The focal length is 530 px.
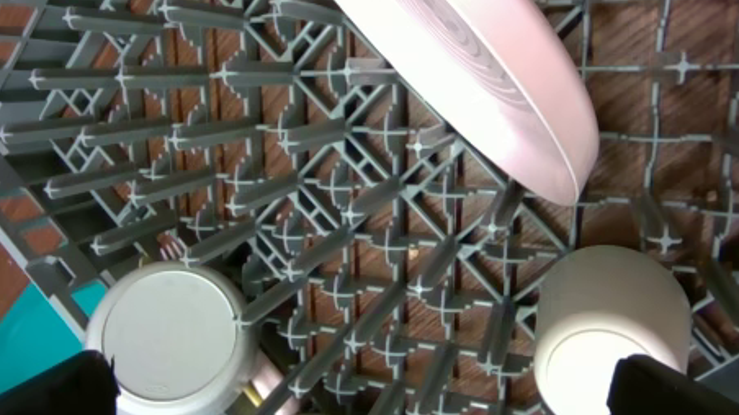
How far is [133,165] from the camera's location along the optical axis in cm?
42.7

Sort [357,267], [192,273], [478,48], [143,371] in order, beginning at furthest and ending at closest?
[357,267]
[192,273]
[143,371]
[478,48]

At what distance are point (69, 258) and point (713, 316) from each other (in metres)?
0.433

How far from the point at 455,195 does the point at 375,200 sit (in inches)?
2.14

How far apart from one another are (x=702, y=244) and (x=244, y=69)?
285 millimetres

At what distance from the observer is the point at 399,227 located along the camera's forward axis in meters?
0.362

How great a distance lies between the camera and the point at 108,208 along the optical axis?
446 mm

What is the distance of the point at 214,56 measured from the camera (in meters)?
0.384

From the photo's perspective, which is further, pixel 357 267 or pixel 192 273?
pixel 357 267

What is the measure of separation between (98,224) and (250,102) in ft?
0.576

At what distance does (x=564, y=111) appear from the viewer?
0.500 feet

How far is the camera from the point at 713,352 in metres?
0.307

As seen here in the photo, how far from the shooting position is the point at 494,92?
0.956ft

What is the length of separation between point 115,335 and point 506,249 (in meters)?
0.250

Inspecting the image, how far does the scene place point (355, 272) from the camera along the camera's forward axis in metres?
0.390

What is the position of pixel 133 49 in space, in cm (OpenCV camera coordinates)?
(-18.3, -12.2, 40.2)

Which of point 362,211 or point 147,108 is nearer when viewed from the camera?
point 362,211

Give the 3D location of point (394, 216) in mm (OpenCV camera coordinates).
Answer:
(17, 6, 359)

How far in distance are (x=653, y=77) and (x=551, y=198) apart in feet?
0.375

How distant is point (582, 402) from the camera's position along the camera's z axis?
0.754 ft

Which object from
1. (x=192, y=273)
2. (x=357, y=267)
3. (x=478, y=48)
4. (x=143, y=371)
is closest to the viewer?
(x=478, y=48)

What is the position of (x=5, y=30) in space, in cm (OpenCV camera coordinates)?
(-25.4, -12.4, 35.8)

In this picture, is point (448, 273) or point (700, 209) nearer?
point (700, 209)
